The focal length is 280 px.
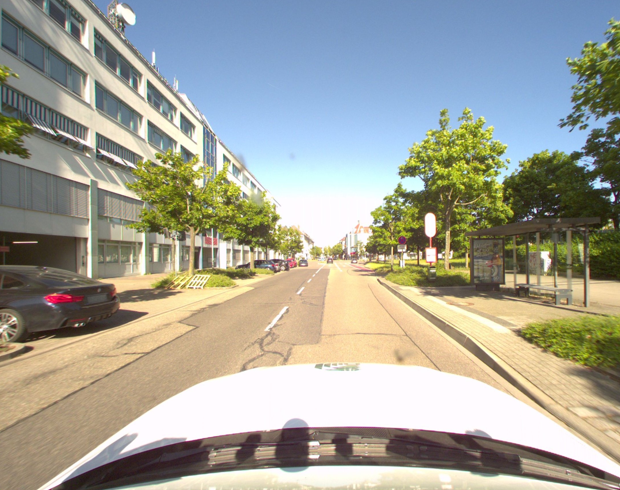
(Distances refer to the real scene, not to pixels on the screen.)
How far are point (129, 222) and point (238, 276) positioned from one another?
972 cm

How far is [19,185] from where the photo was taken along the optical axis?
52.1 feet

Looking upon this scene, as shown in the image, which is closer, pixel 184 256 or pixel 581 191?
pixel 581 191

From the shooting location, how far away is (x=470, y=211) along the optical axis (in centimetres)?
2636

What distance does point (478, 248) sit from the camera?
10595 mm

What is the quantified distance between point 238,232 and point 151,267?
8907mm

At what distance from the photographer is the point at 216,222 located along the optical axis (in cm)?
1653

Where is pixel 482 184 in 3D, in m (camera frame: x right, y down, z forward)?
(7.89, -2.72, 12.12)

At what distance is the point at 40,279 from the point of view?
5.95m

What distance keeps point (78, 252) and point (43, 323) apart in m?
17.3

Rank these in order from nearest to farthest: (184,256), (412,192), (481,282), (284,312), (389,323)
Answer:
(389,323)
(284,312)
(481,282)
(412,192)
(184,256)

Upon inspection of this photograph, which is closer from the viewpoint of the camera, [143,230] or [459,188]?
[459,188]

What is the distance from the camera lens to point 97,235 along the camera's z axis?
2064cm

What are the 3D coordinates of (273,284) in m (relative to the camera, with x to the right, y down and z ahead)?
(-2.00, 2.30, 16.22)

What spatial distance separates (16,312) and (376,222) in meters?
26.1

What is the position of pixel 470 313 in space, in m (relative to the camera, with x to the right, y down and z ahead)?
(3.81, 1.61, 6.18)

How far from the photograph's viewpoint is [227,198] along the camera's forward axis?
17438 millimetres

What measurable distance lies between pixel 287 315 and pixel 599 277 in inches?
635

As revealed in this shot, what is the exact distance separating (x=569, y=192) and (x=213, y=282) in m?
24.6

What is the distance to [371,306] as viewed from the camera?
28.1 ft

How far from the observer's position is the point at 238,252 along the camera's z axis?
5086 cm

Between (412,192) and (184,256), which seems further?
(184,256)

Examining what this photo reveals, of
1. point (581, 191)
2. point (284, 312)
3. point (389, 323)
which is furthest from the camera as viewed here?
point (581, 191)
